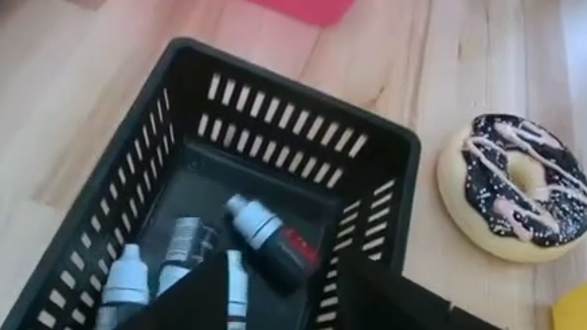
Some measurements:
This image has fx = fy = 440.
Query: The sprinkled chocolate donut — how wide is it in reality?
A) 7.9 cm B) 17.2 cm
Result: A) 7.9 cm
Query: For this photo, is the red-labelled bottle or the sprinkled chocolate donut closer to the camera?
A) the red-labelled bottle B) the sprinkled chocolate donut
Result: A) the red-labelled bottle
